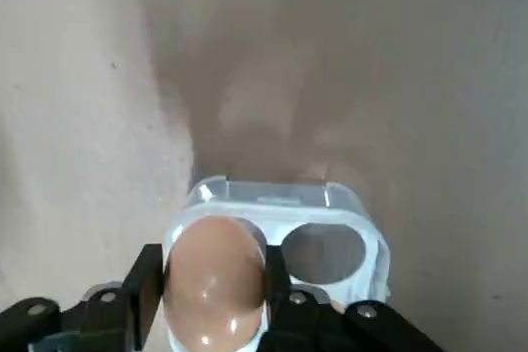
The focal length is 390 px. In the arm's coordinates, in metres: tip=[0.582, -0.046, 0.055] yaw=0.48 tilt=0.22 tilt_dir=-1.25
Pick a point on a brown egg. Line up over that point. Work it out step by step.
Brown egg: pixel (213, 264)
Going straight down, the gripper lands at: (214, 263)
Gap right in the image ≈ 0.001 m
Gap up in the image ≈ 0.011 m
Image right, in the arm's axes = (cos(yaw), sin(yaw)) = (cos(0.48), sin(0.48)) = (0.887, 0.462)
Image up, in the arm's axes = (-sin(yaw), cos(yaw)) = (-0.462, 0.887)
Move = gap right × image right + gap up × image up = 0.001 × (0.887, 0.462) + 0.011 × (-0.462, 0.887) = (-0.004, 0.010) m
Target = tip + move = (0.582, -0.046) + (-0.004, 0.010) = (0.578, -0.036) m
Distance to move = √((-0.004)² + 0.010²) = 0.011 m
Lined up to begin with (within 0.02 m)? 0.011 < 0.02, so yes
